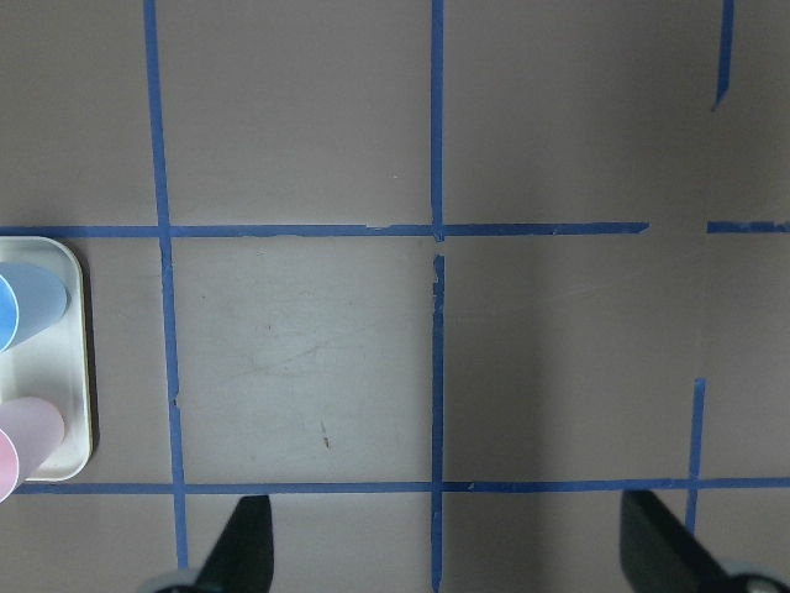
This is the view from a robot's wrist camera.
- the light blue cup at 33,297 left-right relation to gripper: left
- Own-frame vertical end effector shift toward the light blue cup at 33,297: up
- the light blue cup at 33,297 along-axis offset from the jaw tips: 29 cm
